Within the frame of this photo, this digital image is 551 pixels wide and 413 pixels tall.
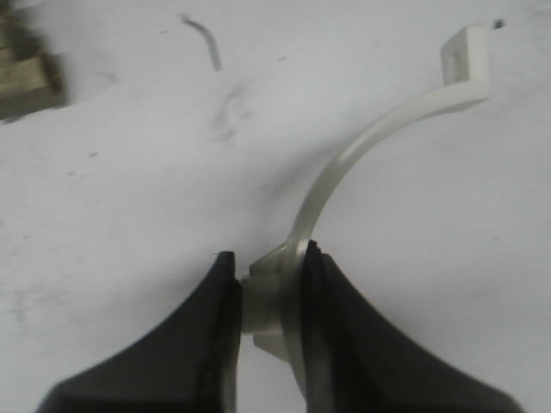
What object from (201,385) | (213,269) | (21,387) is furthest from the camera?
(21,387)

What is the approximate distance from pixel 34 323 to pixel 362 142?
17.6cm

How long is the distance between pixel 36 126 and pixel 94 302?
3.52 inches

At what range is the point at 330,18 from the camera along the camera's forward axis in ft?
0.717

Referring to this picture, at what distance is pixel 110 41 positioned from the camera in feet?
0.693

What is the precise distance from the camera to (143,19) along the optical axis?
213 mm

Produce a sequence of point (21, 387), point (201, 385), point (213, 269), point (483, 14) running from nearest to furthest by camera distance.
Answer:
point (201, 385)
point (213, 269)
point (21, 387)
point (483, 14)

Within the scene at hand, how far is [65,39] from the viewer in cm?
21.0

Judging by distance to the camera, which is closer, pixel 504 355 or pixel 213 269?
pixel 213 269

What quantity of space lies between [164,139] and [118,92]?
3.3 cm

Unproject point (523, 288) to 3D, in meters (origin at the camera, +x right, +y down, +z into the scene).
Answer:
(0.124, 0.051, 0.213)

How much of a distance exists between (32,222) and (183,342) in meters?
0.163

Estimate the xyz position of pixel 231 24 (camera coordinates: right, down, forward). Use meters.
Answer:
(-0.023, -0.083, 0.215)

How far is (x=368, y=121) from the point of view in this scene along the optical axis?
8.52 inches

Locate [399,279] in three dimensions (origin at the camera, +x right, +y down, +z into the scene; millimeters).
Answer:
(62, 46, 212)

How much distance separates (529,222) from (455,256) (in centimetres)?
4.2

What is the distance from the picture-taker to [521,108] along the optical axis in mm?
220

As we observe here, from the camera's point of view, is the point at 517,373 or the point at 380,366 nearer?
the point at 380,366

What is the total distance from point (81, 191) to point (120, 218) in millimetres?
23

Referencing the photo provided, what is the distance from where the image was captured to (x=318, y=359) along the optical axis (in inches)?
4.04

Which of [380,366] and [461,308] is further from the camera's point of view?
[461,308]

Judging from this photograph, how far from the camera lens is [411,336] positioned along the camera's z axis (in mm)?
211

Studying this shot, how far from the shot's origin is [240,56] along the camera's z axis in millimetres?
215
